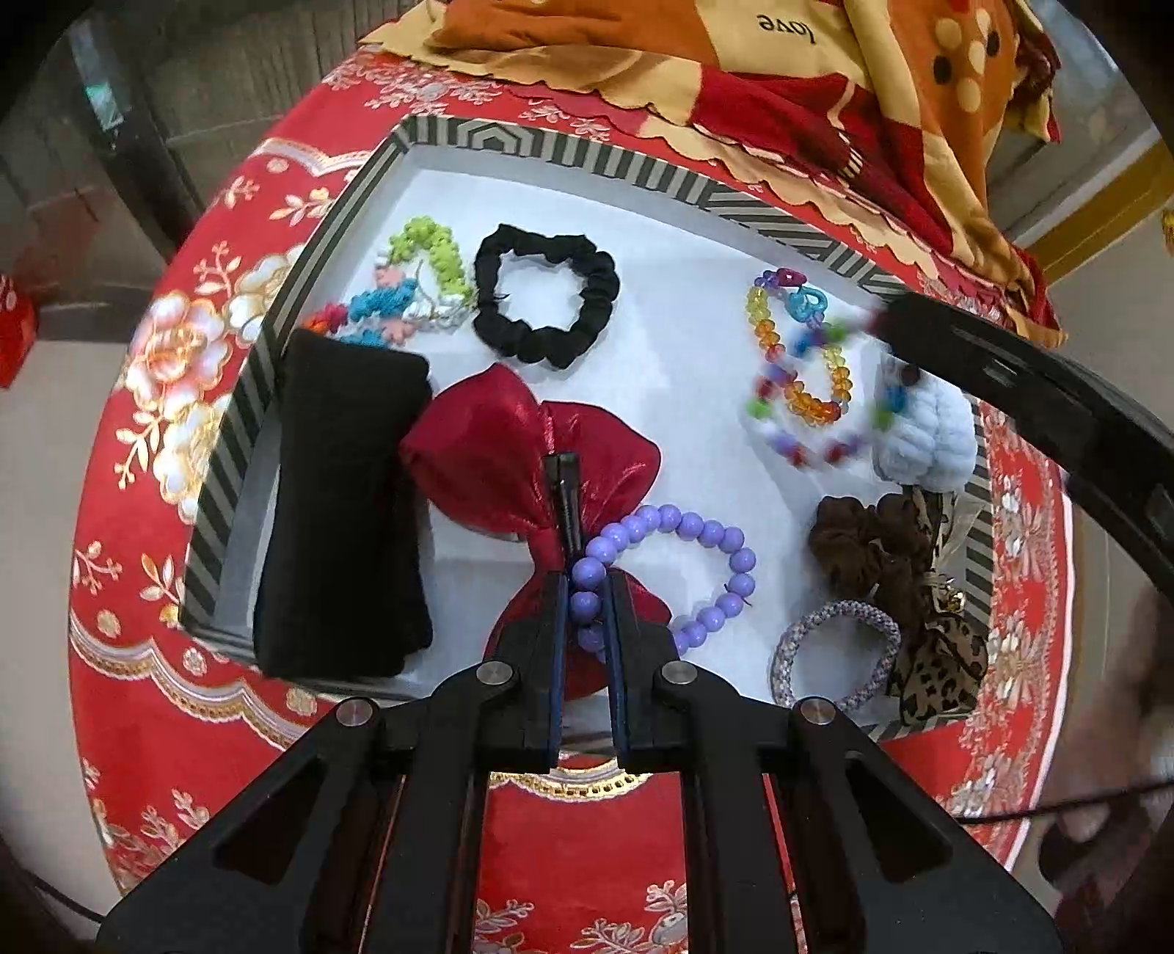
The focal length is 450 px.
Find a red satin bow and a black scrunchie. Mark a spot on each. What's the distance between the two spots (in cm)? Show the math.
Red satin bow: pixel (475, 452), depth ≈ 12.8 cm
Black scrunchie: pixel (523, 343), depth ≈ 15.4 cm
Gap in the image plane ≈ 4.2 cm
Depth gap = 15.4 - 12.8 = 2.6 cm
Distance = √(gap in the image plane² + depth gap²) = √(4.2² + 2.6²) = 4.9 cm
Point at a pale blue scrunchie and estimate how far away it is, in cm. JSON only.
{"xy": [927, 448], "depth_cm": 16.6}
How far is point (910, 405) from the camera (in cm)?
17.4
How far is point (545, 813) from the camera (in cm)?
13.1
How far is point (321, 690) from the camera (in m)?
0.098
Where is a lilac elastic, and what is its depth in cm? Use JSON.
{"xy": [588, 571], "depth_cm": 12.8}
